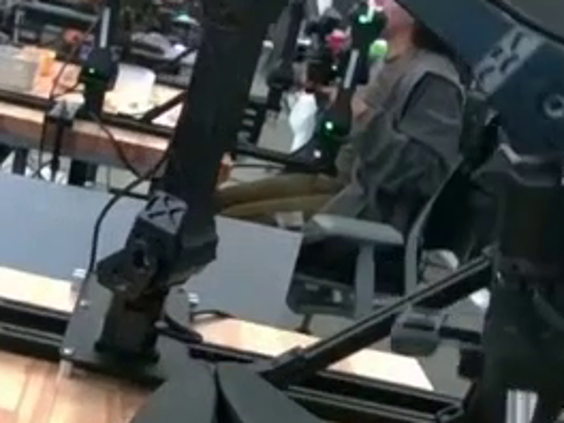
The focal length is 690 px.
The spot at (355, 364): how much farther than the spot at (248, 415)? Use cm.
Answer: 71.9 centimetres
dist the spot at (355, 364) to the spot at (18, 374)? Use cm.
Answer: 38.3 centimetres
nearer the camera? the spot at (206, 276) or the spot at (18, 374)
Answer: The spot at (18, 374)
Say how far the spot at (110, 359) is from the spot at (206, 276). Use cm.
Answer: 102.6 centimetres
